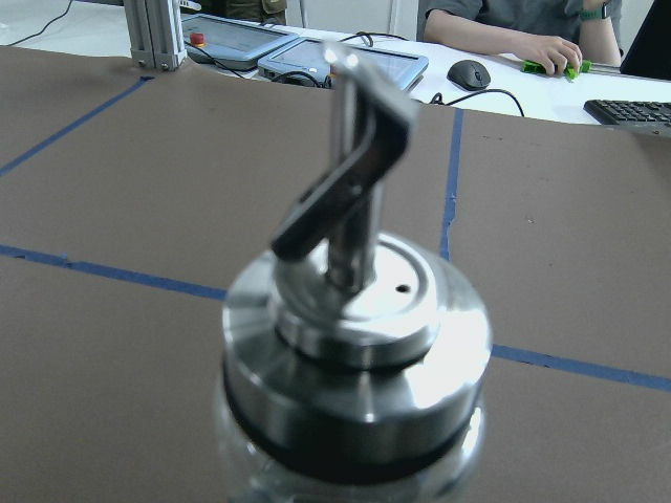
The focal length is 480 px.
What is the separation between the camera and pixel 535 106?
0.915m

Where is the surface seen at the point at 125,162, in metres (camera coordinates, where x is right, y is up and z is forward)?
(-0.201, 0.083, 0.460)

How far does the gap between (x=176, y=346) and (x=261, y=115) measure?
13.67 inches

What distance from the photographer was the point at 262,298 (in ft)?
0.306

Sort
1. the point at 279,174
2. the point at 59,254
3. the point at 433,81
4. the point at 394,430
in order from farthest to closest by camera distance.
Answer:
1. the point at 433,81
2. the point at 279,174
3. the point at 59,254
4. the point at 394,430

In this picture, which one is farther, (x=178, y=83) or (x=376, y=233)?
(x=178, y=83)

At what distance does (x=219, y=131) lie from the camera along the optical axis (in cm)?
52.6

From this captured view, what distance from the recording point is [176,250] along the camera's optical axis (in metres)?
0.363

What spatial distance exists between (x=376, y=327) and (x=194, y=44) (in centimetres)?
104.1

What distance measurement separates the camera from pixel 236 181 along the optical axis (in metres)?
0.445

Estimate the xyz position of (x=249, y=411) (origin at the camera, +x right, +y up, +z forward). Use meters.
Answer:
(-0.015, -0.028, 0.085)

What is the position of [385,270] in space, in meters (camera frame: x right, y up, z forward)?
(0.009, -0.004, 0.092)

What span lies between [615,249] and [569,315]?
0.105 m

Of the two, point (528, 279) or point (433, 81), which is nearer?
point (528, 279)

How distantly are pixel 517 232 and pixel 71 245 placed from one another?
13.89 inches

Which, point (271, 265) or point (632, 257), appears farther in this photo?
point (632, 257)

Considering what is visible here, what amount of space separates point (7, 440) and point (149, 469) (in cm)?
7.4

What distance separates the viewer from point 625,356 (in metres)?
0.308

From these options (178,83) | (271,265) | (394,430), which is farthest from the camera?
(178,83)

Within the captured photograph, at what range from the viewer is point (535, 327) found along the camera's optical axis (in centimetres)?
32.3

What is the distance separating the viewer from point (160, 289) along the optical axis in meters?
0.329

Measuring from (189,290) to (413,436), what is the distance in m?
0.275

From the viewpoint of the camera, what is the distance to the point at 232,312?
91mm
